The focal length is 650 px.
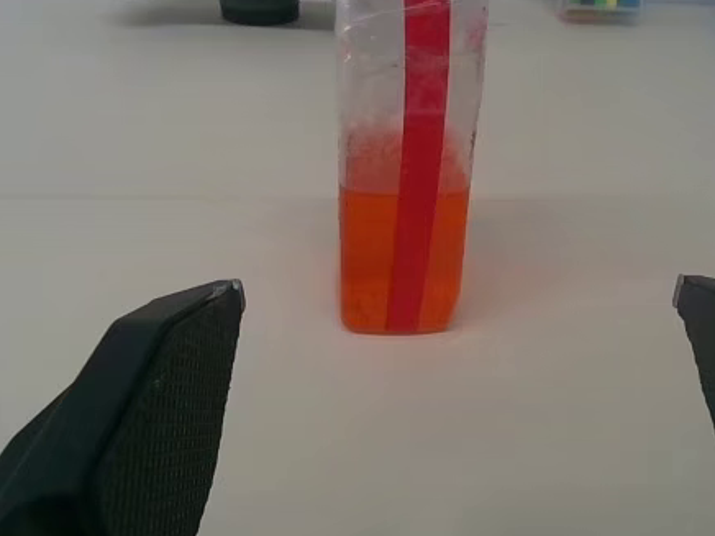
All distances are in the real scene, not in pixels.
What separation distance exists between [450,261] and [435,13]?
0.077 m

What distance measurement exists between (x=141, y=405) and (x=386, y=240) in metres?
0.133

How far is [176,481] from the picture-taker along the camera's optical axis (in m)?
0.076

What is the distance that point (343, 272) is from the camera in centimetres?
20.8

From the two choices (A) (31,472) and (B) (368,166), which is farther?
(B) (368,166)

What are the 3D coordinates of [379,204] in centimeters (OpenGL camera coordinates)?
(0.7, 1.9, -18.9)

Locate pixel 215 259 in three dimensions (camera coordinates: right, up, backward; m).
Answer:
(-0.054, 0.003, -0.256)

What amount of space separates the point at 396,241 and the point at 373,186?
20 mm

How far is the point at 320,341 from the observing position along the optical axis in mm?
223

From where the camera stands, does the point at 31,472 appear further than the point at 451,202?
No

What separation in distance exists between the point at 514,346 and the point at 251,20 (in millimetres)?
380

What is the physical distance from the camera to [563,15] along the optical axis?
55.4cm

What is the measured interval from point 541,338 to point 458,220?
0.058 metres

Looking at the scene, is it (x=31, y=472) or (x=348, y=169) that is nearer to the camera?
(x=31, y=472)

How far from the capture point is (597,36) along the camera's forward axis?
50.6cm

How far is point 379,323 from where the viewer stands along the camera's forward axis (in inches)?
8.56

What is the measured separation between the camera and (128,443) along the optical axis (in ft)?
0.216

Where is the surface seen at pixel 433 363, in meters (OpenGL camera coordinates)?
(0.025, -0.032, -0.215)

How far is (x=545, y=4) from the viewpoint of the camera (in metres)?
0.582

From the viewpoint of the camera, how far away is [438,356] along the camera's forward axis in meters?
0.217
